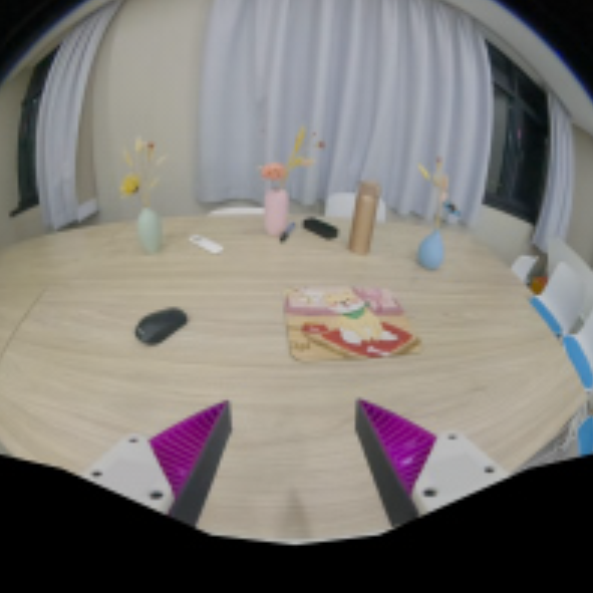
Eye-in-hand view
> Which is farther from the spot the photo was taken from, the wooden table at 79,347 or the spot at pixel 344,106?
spot at pixel 344,106
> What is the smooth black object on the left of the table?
It is a computer mouse.
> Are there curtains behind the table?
Yes, light-coloured curtains.
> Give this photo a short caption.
Gripper facing a table with assorted items
